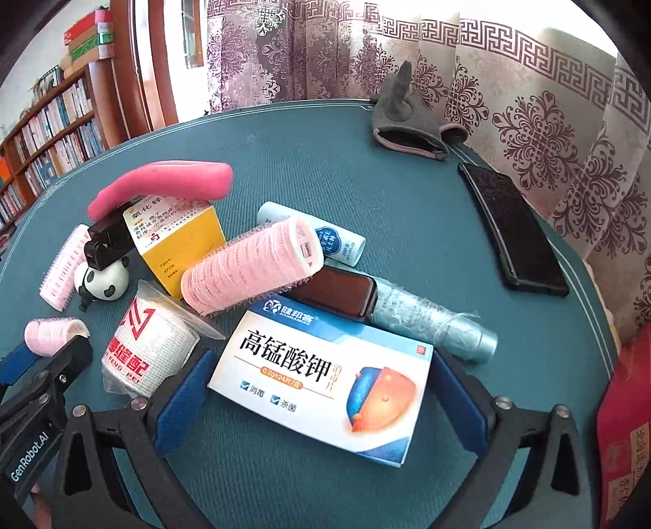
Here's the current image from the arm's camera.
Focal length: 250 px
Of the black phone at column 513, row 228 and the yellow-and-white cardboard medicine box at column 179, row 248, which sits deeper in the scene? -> The black phone
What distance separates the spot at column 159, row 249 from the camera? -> 10.1cm
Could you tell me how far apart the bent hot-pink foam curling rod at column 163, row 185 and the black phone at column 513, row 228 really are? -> 25.2cm
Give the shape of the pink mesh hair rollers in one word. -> cylindrical
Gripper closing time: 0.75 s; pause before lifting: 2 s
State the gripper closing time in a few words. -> 0.75 s
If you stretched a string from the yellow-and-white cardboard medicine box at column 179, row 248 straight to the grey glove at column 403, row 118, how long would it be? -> 28.2cm
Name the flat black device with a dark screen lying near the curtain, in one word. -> phone
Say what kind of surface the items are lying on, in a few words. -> a dark green tabletop
